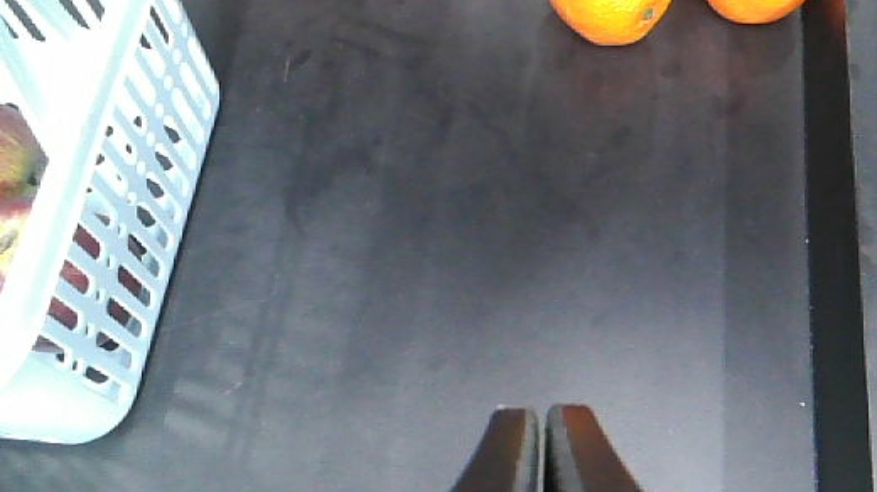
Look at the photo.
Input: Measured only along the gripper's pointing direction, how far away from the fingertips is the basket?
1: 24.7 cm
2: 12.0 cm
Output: 1: 24.7 cm
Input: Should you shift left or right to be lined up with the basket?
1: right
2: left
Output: 2: left
